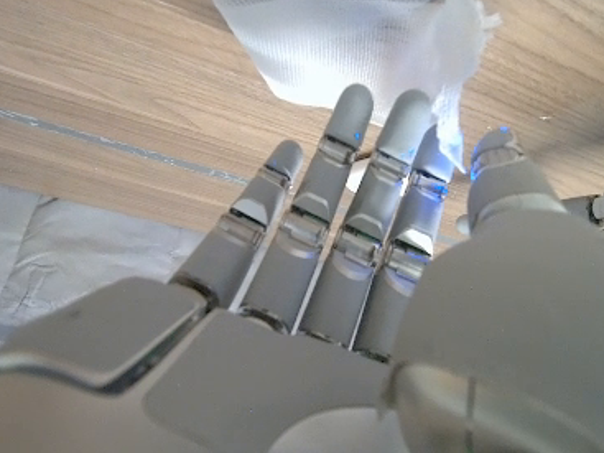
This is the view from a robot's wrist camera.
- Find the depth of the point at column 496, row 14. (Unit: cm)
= 15.8
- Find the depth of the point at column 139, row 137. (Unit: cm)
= 34.2
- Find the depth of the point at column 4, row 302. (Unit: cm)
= 53.3
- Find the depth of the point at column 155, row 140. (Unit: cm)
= 34.1
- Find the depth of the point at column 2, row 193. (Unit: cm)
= 56.8
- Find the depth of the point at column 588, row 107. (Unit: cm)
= 19.4
